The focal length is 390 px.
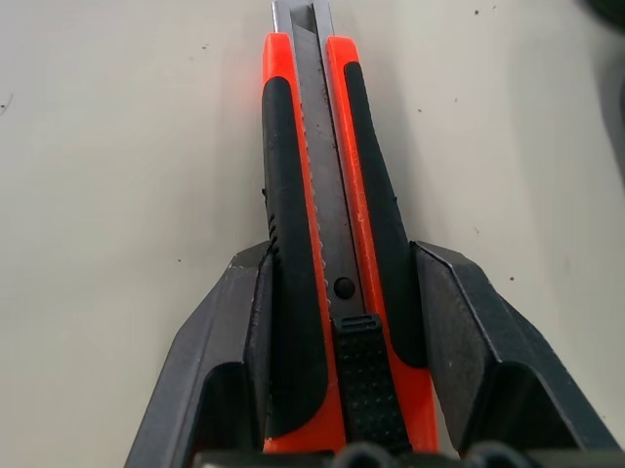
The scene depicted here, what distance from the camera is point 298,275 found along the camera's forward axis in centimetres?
8.2

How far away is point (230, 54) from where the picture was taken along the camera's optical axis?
120mm

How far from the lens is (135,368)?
0.088m

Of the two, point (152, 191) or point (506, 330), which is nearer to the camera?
point (506, 330)

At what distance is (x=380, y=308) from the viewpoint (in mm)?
84

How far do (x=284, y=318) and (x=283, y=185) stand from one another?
0.030 m

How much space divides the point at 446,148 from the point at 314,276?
0.065 m

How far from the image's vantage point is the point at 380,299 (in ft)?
0.279

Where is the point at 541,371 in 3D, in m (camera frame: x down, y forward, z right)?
(0.021, 0.057, 0.035)

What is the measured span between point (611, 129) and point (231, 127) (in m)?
0.125

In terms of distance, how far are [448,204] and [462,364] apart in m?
0.058

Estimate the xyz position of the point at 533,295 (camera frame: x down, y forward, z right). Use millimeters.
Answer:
(17, 105, 61)

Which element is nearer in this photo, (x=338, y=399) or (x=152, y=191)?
(x=338, y=399)

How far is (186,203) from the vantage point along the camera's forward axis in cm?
10.2

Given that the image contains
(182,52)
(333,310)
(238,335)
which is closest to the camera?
(238,335)

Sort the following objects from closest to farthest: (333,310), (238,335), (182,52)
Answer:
1. (238,335)
2. (333,310)
3. (182,52)

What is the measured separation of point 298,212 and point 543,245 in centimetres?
7.5

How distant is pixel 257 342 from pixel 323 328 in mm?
20

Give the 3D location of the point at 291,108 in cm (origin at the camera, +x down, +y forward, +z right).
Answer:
(-3.2, 9.8, -0.5)

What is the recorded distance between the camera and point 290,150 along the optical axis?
0.093m

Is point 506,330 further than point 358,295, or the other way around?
point 358,295

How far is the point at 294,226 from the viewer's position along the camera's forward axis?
3.36 inches

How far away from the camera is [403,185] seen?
0.113m
